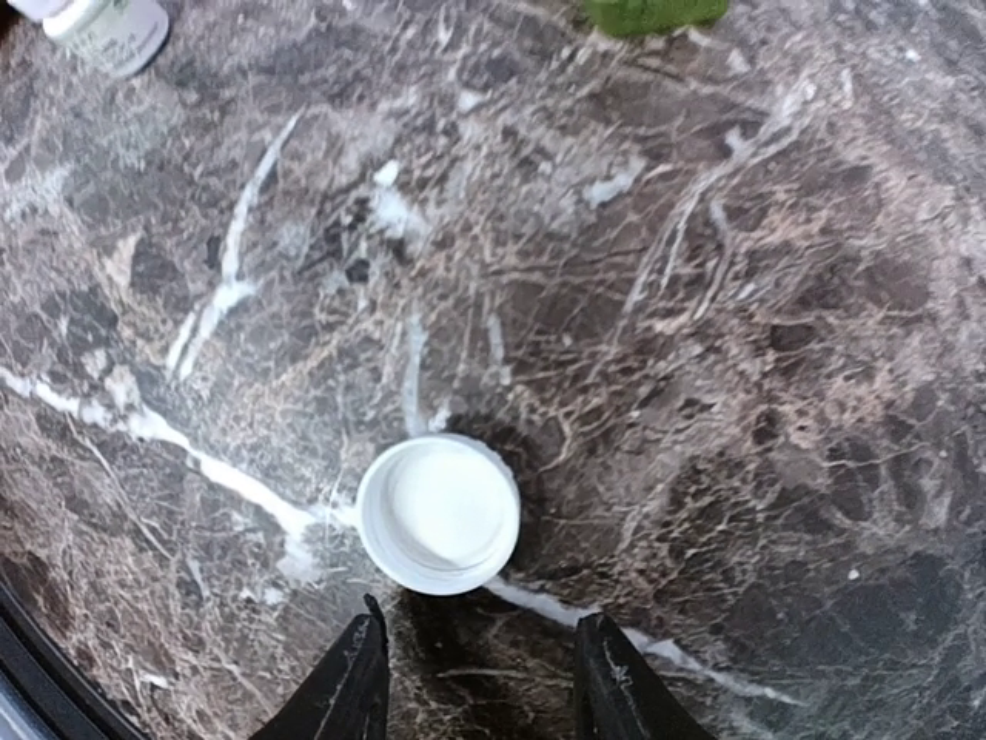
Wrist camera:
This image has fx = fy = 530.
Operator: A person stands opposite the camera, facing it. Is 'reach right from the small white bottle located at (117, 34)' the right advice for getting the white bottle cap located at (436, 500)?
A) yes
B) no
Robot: B)
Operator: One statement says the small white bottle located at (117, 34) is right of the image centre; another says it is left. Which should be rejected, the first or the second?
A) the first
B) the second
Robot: A)
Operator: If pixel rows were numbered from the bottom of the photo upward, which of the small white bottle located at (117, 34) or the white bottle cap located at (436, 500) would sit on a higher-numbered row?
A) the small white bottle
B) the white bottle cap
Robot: A)
